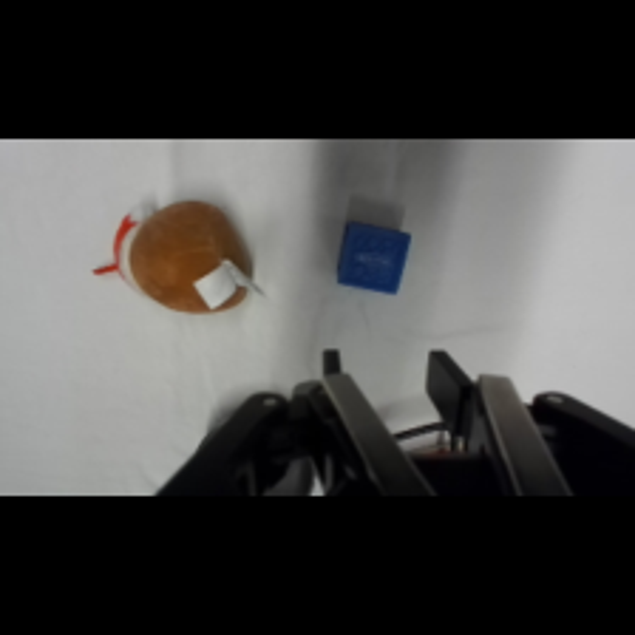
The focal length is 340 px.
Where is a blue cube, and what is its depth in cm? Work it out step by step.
Location: (372, 259)
Opposite edges: (341, 251), (405, 264)
Size in pixels = √((405 - 341)² + (264 - 251)²) = 65 px
Physical size ≈ 5.8 cm
Distance = focal length · physical size / size in pixels = 340 · 5.8 / 65 = 30.3 cm
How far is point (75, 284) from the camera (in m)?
0.367
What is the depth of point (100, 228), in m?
0.351
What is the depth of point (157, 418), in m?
0.409
